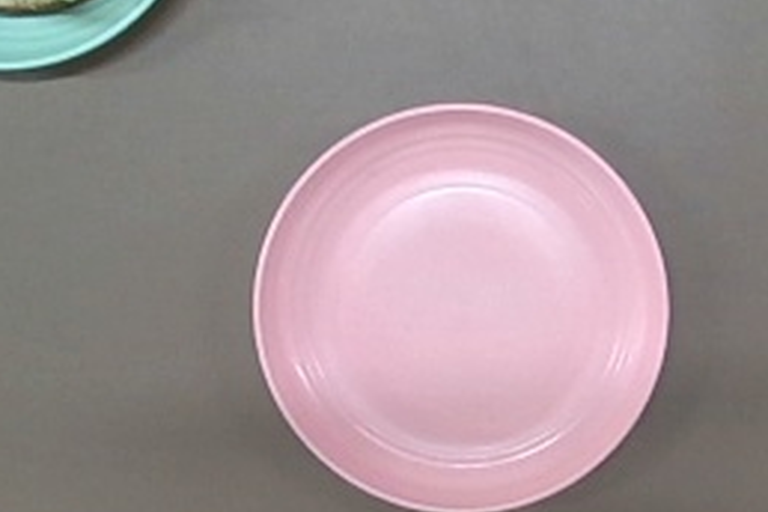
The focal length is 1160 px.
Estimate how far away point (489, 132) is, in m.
0.551
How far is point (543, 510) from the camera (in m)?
0.590
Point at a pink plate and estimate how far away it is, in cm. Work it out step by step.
Pixel: (459, 308)
Endpoints: (315, 163), (606, 454)
Size in the image = sqrt((606 - 315)^2 + (454 - 163)^2) = 412 px
Physical size ≈ 19.7 cm
Depth = focal length * physical size / size in the image = 1160 * 19.7 / 412 = 55.5 cm
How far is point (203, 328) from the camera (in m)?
0.576
